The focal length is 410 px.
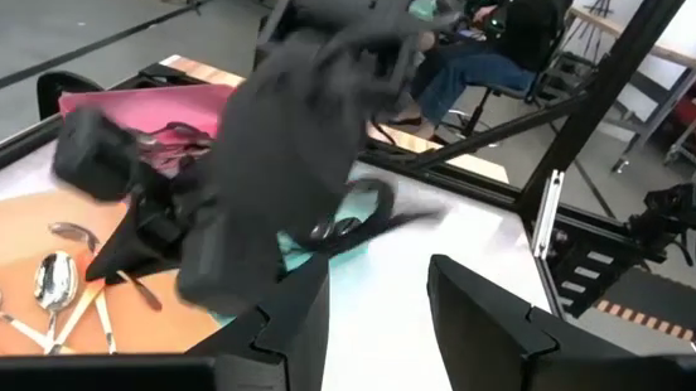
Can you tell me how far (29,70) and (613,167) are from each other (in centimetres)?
422.8

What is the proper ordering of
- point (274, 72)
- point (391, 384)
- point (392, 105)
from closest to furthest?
1. point (274, 72)
2. point (392, 105)
3. point (391, 384)

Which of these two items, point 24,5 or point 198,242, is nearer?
point 198,242

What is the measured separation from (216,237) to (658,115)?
4.205 meters

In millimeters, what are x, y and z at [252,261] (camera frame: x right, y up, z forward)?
(-50, -35, 214)

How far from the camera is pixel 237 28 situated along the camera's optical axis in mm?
3571

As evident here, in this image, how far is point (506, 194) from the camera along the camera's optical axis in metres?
0.774

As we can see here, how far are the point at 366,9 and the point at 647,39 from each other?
548mm

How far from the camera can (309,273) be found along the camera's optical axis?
0.296 feet

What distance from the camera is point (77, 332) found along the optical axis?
344 mm

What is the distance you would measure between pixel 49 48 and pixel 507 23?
2582 millimetres

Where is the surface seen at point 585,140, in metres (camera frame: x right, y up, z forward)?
(0.380, 0.088, 0.657)

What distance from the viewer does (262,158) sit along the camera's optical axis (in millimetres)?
178

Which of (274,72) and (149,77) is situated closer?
(274,72)

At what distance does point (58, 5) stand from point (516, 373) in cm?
376.2

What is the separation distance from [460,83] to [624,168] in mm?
2198

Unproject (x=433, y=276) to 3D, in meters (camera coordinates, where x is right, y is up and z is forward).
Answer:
(0.021, -0.020, 0.100)

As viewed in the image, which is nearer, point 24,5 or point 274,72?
point 274,72

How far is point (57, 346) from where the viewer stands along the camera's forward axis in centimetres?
32.6

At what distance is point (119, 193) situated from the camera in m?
0.210

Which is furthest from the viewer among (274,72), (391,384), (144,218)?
(391,384)

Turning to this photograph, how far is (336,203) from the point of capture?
184mm

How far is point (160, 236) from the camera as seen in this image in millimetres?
239
